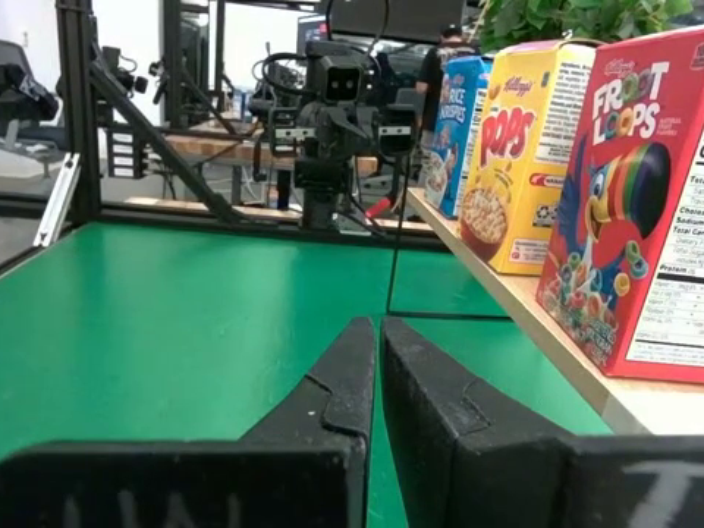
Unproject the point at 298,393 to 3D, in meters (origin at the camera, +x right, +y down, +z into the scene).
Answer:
(-0.008, 0.019, 0.068)

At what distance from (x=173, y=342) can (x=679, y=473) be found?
0.43 metres

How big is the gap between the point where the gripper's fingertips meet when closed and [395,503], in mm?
211

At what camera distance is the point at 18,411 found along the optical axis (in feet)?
1.06

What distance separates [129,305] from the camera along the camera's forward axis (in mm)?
474

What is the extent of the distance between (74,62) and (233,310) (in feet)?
1.50

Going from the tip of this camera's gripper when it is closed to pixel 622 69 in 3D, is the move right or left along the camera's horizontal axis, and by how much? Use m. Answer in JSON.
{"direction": "right", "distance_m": 0.097}

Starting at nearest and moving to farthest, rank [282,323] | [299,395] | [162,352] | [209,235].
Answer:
[299,395] < [162,352] < [282,323] < [209,235]

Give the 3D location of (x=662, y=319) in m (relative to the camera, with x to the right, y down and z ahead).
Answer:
(0.109, 0.019, 0.169)

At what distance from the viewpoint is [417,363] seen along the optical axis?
81 mm

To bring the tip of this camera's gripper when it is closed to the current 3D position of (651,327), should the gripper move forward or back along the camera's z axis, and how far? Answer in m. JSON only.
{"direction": "forward", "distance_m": 0.060}

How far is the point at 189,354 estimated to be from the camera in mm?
410

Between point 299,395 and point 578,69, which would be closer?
point 299,395

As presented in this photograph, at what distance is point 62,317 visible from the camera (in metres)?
0.44

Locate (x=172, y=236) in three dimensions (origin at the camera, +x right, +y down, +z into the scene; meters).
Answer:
(-0.254, -0.039, 0.665)

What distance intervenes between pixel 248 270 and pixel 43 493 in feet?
1.83

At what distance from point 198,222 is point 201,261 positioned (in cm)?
14.5

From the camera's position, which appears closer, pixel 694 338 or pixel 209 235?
pixel 694 338

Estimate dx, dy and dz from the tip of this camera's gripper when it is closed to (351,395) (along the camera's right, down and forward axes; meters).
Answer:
(-0.008, 0.001, -0.041)

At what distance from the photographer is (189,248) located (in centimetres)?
63.1

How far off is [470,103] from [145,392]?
334 millimetres

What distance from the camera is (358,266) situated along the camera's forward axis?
637 millimetres

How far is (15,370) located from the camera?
361 millimetres

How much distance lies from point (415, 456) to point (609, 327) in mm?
136

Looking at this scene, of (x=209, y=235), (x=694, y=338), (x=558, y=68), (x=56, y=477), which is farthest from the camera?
(x=209, y=235)

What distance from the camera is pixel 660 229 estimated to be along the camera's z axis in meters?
0.16
